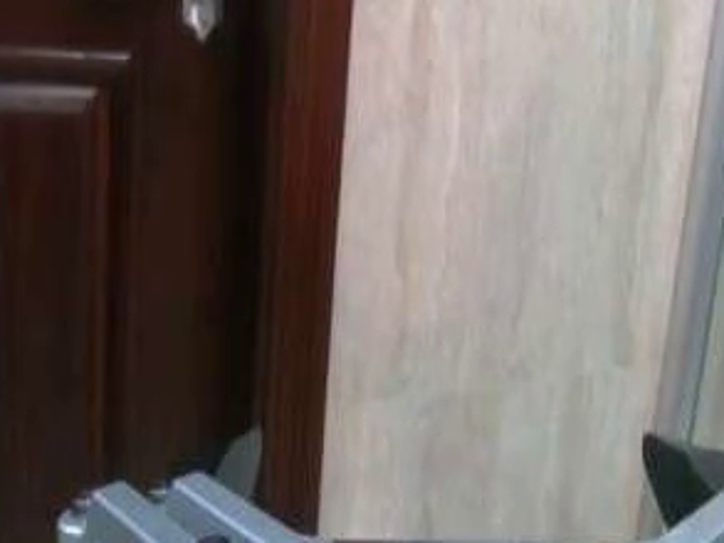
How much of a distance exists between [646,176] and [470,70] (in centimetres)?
28.3

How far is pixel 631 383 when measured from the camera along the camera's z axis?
1057 millimetres

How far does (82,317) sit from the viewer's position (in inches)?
34.00

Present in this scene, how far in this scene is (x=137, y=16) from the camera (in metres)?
0.808

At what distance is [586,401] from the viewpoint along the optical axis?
103.3 cm

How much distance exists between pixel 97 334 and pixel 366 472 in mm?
315

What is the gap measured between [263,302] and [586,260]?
0.410 m

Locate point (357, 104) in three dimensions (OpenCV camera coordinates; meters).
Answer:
(-0.004, -0.128, 0.814)

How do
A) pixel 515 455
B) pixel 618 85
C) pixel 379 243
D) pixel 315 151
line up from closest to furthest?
1. pixel 315 151
2. pixel 379 243
3. pixel 618 85
4. pixel 515 455

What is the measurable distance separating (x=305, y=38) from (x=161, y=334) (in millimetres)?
309

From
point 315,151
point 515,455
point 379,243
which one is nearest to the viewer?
point 315,151

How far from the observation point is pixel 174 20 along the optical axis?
0.821 metres

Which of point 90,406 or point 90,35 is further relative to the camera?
point 90,406

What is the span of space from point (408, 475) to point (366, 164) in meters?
0.290

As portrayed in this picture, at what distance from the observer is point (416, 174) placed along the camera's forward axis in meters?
0.860

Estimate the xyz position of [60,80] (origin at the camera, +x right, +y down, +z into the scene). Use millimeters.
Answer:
(-294, -142, 797)

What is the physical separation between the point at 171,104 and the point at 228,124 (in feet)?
0.200

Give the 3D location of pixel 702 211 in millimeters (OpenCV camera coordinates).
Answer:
(442, -59, 1007)

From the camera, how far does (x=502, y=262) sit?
36.61 inches

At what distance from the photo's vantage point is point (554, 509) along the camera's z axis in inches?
41.49

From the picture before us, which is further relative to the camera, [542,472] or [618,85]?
[542,472]

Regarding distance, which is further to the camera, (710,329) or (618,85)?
(710,329)

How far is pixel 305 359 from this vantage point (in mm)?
834
